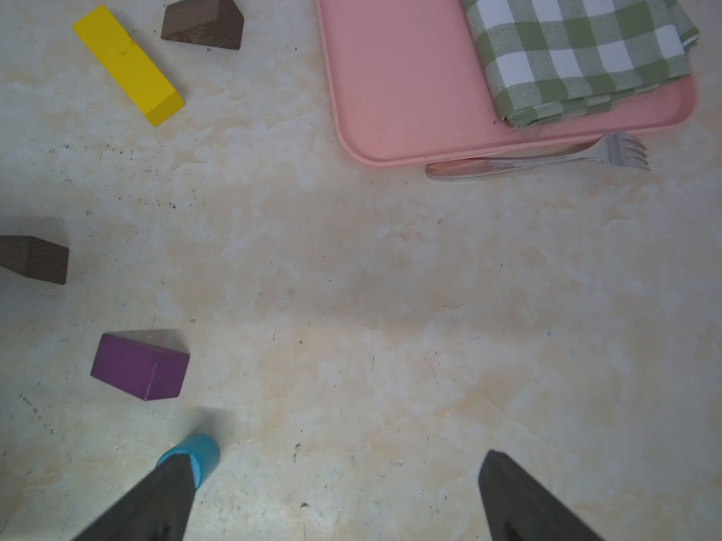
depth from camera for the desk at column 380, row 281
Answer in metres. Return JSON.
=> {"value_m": 0.235}
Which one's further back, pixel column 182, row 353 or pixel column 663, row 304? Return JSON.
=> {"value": "pixel column 663, row 304"}
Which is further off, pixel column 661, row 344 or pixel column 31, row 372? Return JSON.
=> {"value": "pixel column 661, row 344"}
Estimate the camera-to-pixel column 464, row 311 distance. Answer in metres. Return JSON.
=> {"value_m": 0.239}
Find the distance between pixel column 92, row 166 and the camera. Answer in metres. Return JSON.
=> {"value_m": 0.223}
